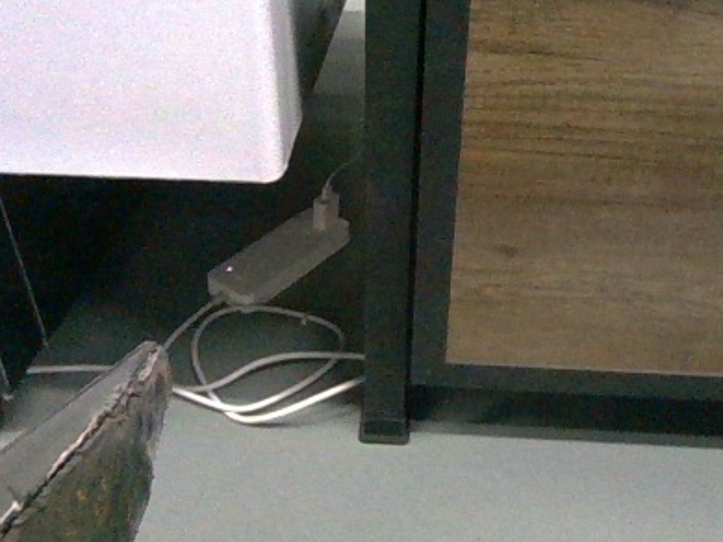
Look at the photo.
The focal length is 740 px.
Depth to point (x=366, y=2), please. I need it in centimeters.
49.0 cm, roughly.

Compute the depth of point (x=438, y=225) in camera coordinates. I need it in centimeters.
Estimated at 59.4 cm.

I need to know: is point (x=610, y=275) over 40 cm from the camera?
Yep.

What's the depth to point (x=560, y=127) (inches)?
The depth is 20.8 in.

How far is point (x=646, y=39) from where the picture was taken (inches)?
Point (x=646, y=39) sits about 19.0 in away.

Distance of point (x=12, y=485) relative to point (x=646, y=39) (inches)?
Looks like 19.7 in.

